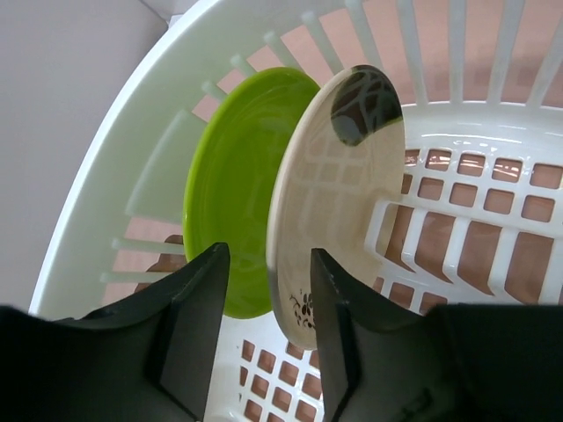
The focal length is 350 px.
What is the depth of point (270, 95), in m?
0.181
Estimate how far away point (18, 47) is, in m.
0.321
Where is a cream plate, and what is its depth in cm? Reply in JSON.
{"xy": [334, 193], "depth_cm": 18.3}
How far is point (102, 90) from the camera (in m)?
0.396
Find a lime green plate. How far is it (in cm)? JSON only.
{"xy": [234, 193], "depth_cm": 17.9}
